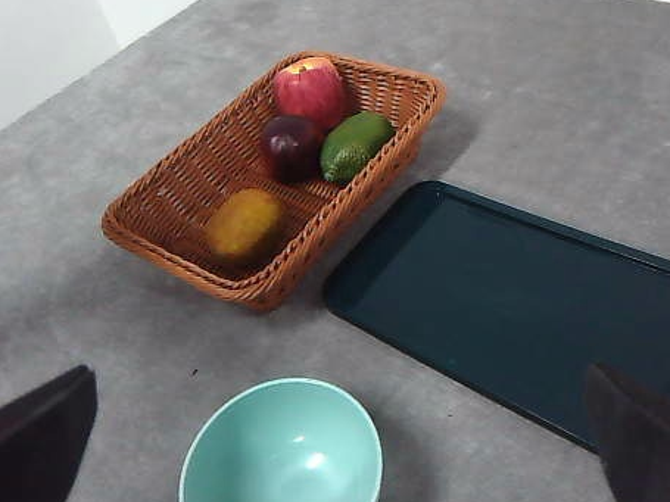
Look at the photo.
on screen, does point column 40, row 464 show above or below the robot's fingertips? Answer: Below
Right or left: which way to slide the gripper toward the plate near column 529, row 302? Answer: Right
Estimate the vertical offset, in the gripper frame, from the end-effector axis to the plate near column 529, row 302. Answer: 159 millimetres down
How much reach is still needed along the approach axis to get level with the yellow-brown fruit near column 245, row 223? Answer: 392 millimetres
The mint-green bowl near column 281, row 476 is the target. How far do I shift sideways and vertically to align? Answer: 38 millimetres left and 237 millimetres down
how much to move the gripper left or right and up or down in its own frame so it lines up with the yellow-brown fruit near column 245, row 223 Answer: 76 millimetres left and 118 millimetres down
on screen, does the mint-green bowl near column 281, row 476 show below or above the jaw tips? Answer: Below
